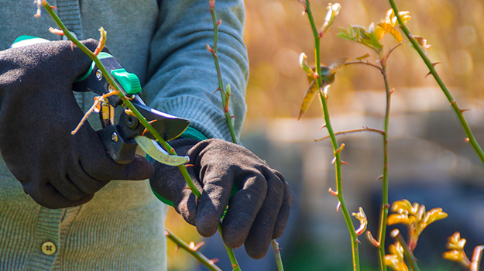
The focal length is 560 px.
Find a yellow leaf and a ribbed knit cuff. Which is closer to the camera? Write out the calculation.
Yellow leaf: pixel (308, 97), depth ≈ 47.8 cm
Ribbed knit cuff: pixel (197, 115), depth ≈ 59.0 cm
Depths: 47.8 < 59.0
Closer: yellow leaf
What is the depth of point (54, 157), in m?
0.501
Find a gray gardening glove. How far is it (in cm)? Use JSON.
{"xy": [217, 188], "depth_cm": 47.5}
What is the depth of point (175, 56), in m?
0.688
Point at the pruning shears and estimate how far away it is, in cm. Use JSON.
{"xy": [127, 122], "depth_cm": 47.9}
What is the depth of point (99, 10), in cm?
65.9
